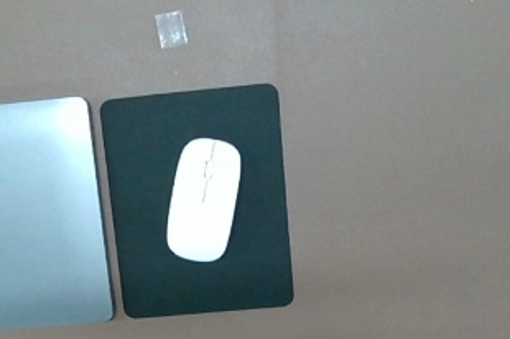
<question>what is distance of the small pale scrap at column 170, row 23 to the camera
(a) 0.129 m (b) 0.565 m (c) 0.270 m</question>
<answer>b</answer>
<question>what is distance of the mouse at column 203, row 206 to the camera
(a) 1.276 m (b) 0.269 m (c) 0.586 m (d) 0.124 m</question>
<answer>c</answer>
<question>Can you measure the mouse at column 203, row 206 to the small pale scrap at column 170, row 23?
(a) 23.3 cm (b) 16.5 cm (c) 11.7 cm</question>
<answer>b</answer>
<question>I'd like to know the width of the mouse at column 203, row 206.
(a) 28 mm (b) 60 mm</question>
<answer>b</answer>
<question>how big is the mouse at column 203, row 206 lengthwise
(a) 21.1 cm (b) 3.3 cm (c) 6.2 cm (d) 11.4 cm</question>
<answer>d</answer>
